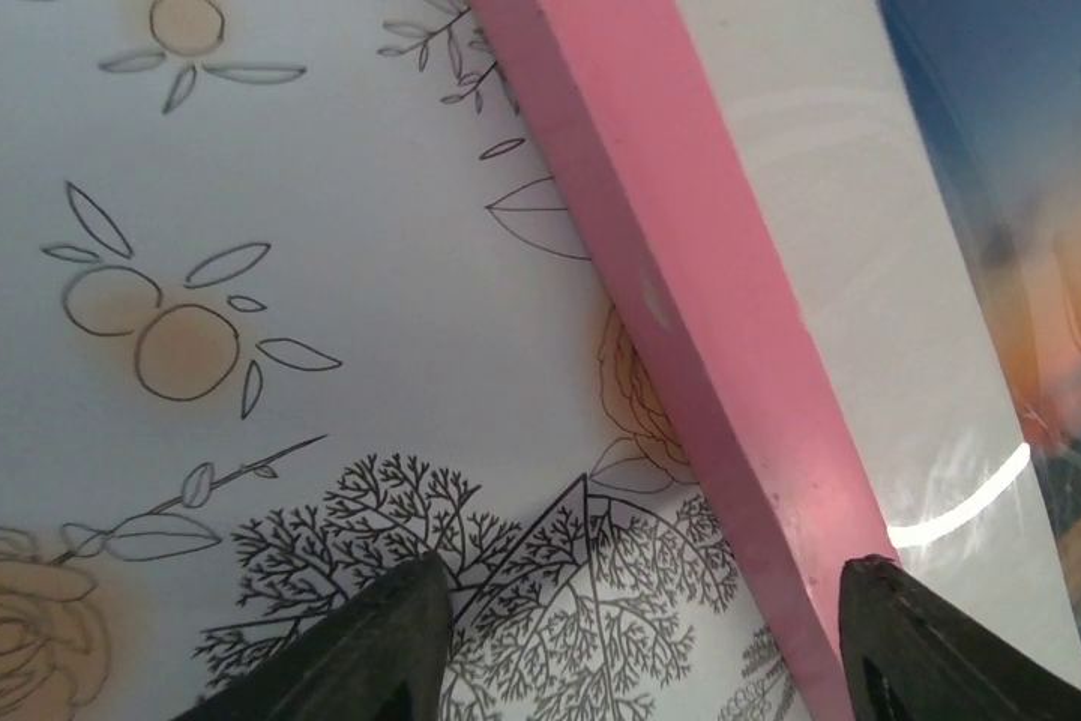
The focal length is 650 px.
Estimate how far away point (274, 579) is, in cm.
8.9
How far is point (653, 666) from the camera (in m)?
0.116
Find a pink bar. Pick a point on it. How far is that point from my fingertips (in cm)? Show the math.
Where the fingertips would meet: at (642, 593), depth: about 9.5 cm
Pink bar: at (598, 59), depth: about 9.3 cm
Forward = object depth - fingertip depth = 9.3 - 9.5 = -0.2 cm
Right of the fingertips: about -0.6 cm
Down from the fingertips: about -7.8 cm
Straight-line distance = sqrt(forward^2 + right^2 + down^2) = sqrt((-0.2)^2 + (-0.6)^2 + (-7.8)^2) = 7.8 cm
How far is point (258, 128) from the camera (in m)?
0.086
